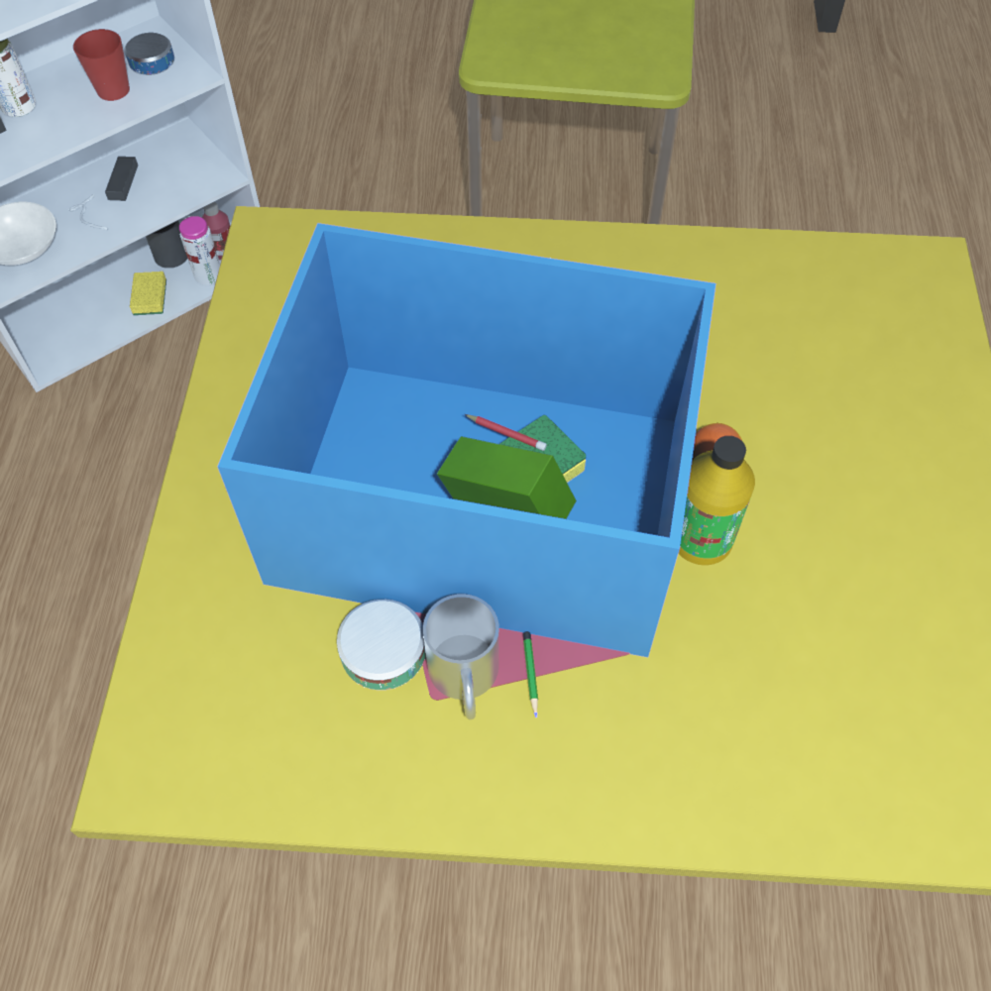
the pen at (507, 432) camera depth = 46.9 inches
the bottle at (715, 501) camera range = 41.3 inches
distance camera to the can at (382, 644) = 41.7 inches
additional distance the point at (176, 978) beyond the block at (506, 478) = 24.2 inches
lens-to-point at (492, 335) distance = 46.6 inches
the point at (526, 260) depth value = 42.5 inches
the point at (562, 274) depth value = 42.6 inches
